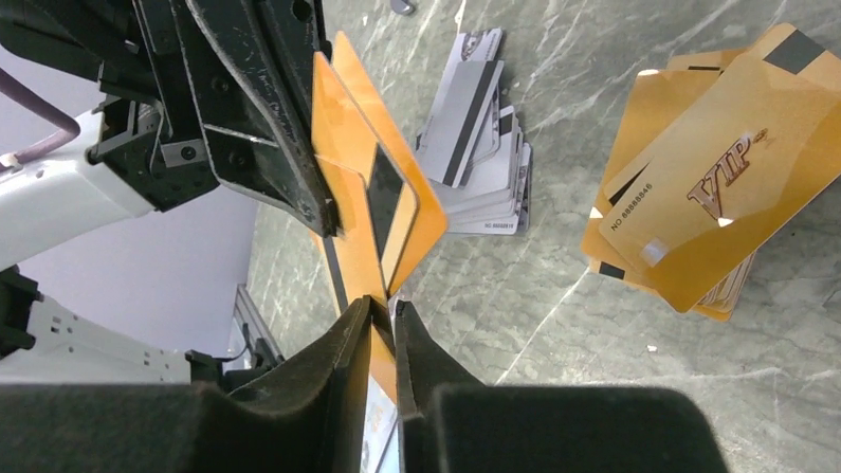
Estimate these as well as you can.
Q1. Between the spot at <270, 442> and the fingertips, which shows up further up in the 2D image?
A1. The fingertips.

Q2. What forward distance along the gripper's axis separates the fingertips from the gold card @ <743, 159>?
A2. 0.049 metres.

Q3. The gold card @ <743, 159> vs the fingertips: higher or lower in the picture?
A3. Higher.

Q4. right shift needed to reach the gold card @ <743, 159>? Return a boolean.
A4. True

